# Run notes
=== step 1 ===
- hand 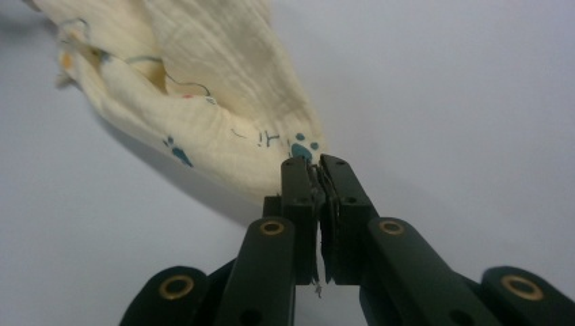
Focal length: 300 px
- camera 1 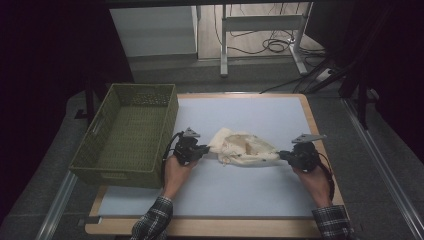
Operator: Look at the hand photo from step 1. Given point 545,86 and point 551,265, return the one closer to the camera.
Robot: Point 551,265 is nearer the lens.
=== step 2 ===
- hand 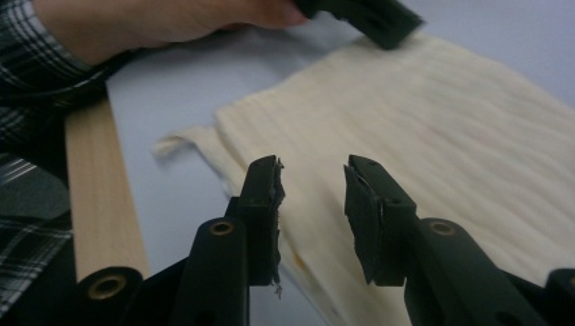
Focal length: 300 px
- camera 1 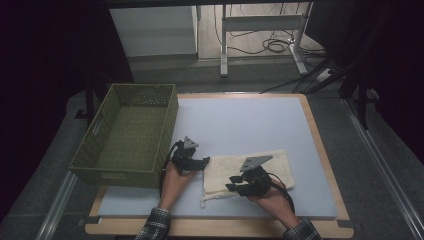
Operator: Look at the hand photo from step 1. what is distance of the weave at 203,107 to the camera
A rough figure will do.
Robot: The weave at 203,107 sits about 6 inches away.
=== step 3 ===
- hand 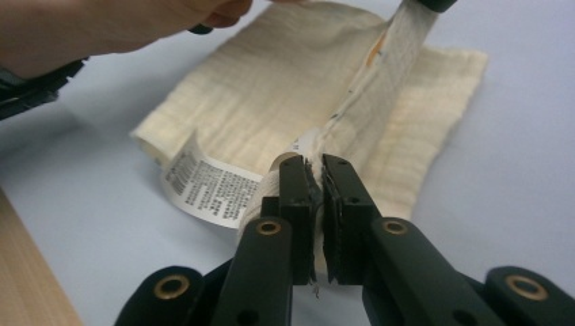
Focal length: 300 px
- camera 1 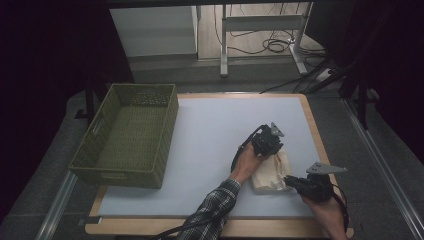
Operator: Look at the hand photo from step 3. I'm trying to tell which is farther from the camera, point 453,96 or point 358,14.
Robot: That's point 358,14.
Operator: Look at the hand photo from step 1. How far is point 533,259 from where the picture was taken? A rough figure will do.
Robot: I'd say 5 inches.
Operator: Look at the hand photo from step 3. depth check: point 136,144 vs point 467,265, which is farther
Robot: Probably point 136,144.
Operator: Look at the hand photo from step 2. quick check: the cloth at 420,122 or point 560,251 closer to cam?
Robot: Point 560,251 is closer to the camera.
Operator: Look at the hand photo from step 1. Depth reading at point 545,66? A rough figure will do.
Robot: Somewhere near 7 inches.
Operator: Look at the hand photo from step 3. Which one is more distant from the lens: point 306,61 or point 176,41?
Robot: Point 176,41 is the more distant one.
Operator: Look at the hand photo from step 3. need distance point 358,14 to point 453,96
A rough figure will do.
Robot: Just about 3 inches.
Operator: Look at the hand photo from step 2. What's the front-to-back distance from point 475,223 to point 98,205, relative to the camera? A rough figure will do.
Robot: Point 98,205 is 2 inches farther back.
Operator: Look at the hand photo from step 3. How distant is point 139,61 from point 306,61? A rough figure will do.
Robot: It's about 6 inches.
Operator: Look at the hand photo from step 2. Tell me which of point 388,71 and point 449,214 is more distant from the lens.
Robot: It's point 388,71.
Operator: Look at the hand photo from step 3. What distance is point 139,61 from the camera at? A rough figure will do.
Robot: Maybe 10 inches.
